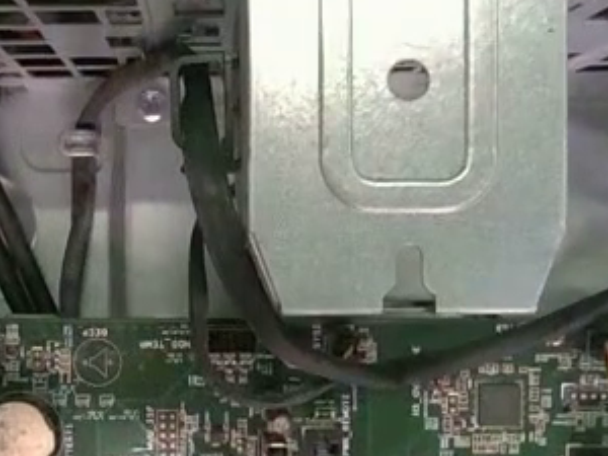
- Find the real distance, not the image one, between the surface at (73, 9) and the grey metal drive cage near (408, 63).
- Roughly 61 millimetres.
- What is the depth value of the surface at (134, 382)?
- Roughly 204 millimetres.
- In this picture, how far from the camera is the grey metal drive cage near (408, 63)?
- Roughly 128 millimetres.
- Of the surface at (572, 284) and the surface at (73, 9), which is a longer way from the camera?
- The surface at (572, 284).
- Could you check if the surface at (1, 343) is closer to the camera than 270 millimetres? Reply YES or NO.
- YES.
